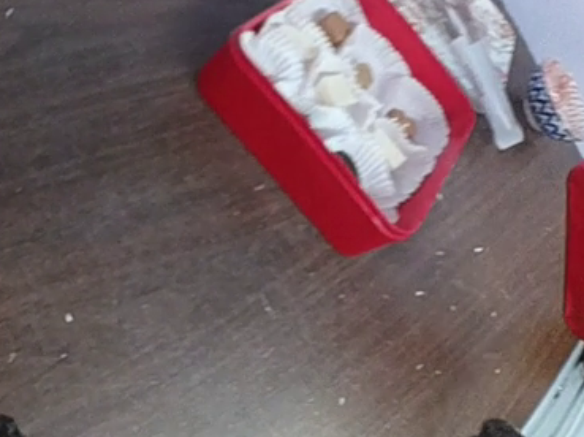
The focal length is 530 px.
depth at the point at (369, 167) (metres): 0.414
the point at (279, 293) z distance from camera (metres): 0.358
straight-line distance the point at (67, 216) to the point at (369, 167) (metres): 0.231
the point at (67, 216) depth from viewpoint (metres): 0.288
the point at (279, 293) distance from the point at (572, 417) (metres): 0.414
depth reading for the point at (407, 292) (metres): 0.428
estimated 3D distance, the point at (407, 292) to the point at (556, 72) (metres): 0.430
